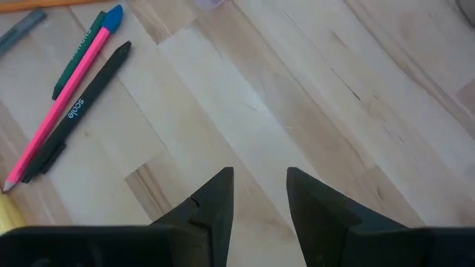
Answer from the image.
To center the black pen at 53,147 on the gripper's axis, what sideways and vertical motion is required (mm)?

165 left and 24 down

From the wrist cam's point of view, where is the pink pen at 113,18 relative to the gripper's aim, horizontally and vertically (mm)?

121 left and 78 up

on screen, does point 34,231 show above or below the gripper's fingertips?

below

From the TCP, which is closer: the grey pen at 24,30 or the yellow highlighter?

yellow highlighter

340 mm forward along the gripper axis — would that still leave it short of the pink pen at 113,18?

no

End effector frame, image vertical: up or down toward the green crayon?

up

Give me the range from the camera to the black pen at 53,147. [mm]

199

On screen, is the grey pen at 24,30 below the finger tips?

no

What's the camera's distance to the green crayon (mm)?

210

